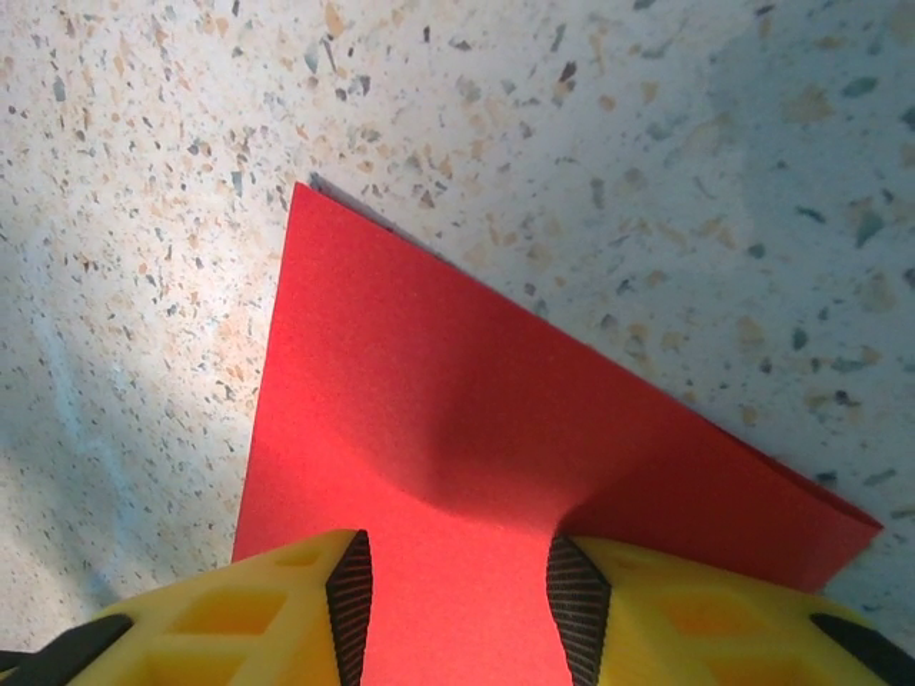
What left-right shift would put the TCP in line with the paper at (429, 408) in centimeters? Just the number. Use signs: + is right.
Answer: -0.6
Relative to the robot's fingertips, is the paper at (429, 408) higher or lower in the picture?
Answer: higher
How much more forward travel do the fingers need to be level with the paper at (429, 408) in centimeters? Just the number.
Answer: 1.2
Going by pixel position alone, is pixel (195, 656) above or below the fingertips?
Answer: below
